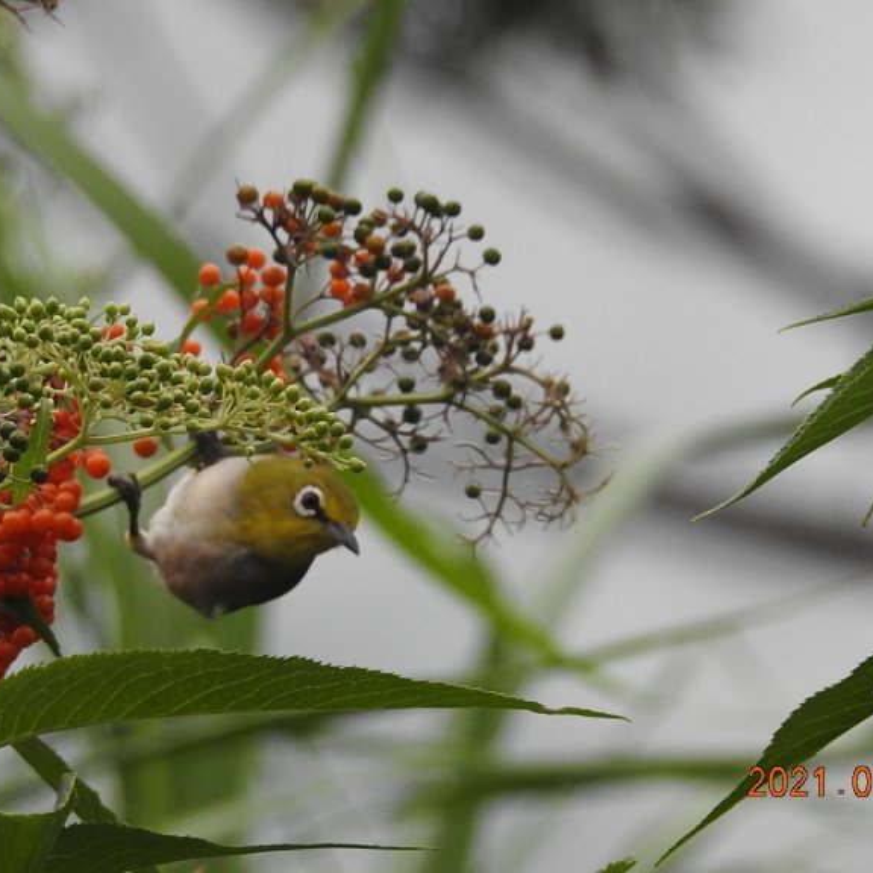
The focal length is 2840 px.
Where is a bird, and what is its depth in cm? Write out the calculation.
Location: (243, 528)
Edge pixels: (131, 547), (358, 506)
Size in the image = √((358 − 131)² + (547 − 506)²) = 231 px
Physical size ≈ 5.6 cm
Distance from the camera = focal length × physical size / size in the image = 2840 × 5.6 / 231 = 68.8 cm
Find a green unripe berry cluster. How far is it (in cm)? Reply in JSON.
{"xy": [21, 396], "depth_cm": 49.4}
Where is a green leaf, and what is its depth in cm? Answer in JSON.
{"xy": [193, 691], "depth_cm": 49.0}
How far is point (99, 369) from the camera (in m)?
0.508
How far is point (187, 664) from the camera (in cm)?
48.5
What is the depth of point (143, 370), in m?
0.509
